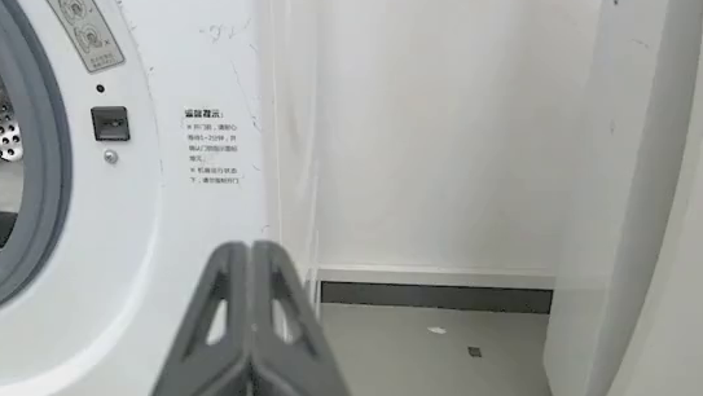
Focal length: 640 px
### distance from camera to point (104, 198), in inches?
15.9 in

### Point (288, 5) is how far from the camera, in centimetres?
46.6 cm

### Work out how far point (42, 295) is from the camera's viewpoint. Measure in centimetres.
44.1 cm

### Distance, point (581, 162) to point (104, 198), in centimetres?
51.5 cm

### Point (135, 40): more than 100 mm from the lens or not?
yes

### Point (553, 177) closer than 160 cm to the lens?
yes

